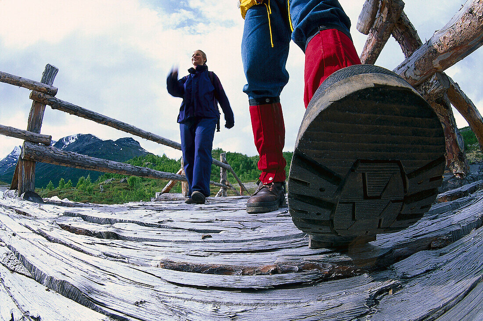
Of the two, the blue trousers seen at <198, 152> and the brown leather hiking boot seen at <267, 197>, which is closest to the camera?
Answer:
Looks like the brown leather hiking boot.
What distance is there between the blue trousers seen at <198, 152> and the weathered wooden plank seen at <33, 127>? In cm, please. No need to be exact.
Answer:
About 145 cm.
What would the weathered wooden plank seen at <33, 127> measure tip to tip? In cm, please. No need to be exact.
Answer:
Around 117 cm, longest side.
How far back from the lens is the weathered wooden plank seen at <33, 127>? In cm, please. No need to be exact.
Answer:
279 cm from the camera.
